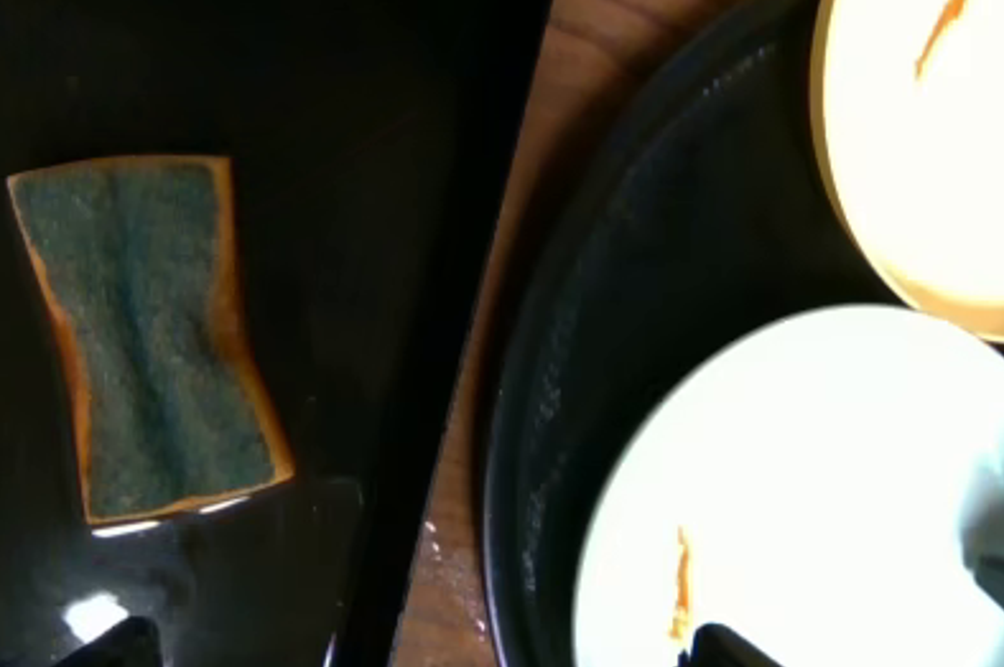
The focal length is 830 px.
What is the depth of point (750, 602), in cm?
27.5
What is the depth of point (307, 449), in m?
0.242
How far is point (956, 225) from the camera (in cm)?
27.1
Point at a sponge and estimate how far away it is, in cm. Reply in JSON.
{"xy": [126, 222], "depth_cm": 20.2}
